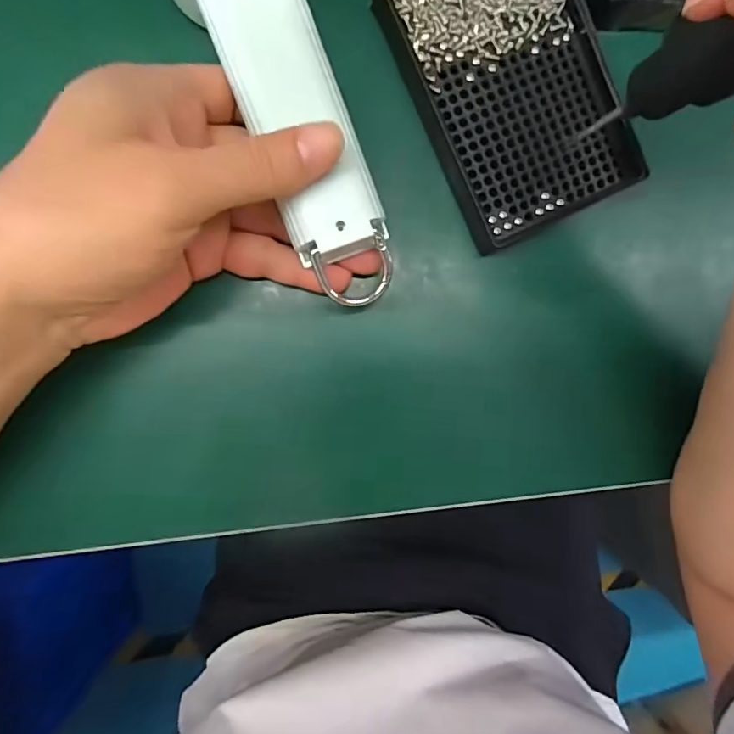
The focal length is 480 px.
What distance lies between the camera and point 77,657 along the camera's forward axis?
858mm

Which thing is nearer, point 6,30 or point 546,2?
point 546,2

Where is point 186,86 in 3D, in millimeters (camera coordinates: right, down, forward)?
(-67, -106, 181)

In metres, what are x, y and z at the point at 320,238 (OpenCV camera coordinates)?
(-0.017, -0.053, 0.192)

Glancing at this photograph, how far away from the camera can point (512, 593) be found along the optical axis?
1.685 ft

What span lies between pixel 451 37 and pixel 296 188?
4.59 inches

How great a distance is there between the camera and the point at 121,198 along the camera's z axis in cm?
15.0

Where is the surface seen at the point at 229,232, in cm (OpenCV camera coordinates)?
(-5.9, -6.1, 21.6)

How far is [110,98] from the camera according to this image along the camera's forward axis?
0.157 m

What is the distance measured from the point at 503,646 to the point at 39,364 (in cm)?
31.5

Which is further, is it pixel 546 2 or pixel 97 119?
pixel 546 2

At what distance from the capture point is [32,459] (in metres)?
0.239

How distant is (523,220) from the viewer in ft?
0.739

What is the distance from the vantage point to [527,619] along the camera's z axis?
19.64 inches

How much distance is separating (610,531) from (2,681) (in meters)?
0.884

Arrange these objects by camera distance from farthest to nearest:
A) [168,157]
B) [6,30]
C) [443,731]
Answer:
[6,30], [443,731], [168,157]

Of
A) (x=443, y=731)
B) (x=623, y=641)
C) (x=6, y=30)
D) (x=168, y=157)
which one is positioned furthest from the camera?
(x=6, y=30)

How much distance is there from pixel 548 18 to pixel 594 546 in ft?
1.488

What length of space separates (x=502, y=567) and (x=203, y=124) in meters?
0.508

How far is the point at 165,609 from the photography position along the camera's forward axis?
3.156 ft

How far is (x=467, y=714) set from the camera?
289mm

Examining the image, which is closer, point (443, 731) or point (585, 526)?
point (443, 731)
